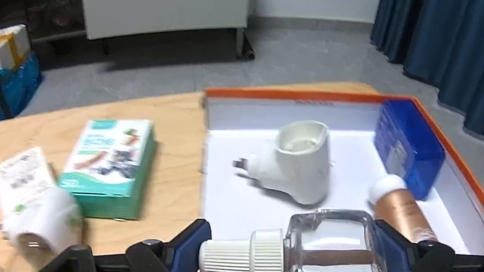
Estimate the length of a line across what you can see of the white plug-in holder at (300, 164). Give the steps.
Real size ≈ 6.2 cm
Opposite edges: (275, 190), (305, 120)
Apparent size = √((305 - 275)² + (190 - 120)²) = 76 px
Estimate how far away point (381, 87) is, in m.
1.296
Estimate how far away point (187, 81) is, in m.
1.152
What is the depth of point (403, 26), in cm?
137.1
